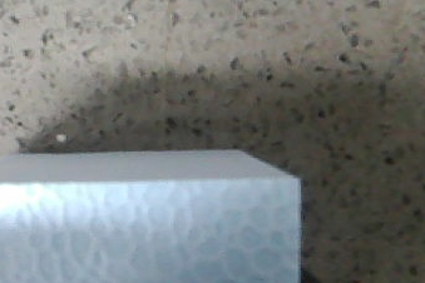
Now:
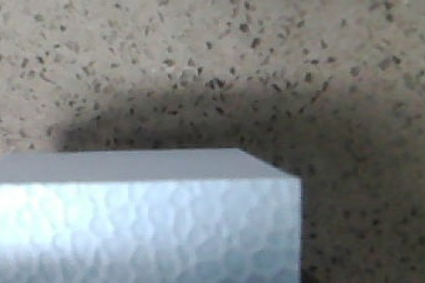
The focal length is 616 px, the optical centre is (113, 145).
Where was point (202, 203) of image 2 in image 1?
moved
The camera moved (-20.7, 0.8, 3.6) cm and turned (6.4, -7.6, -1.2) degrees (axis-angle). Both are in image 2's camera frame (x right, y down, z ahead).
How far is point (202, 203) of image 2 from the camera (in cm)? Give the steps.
Match in image 1: it moved, so can't triangulate
Estimated depth ≈ 9.8 cm
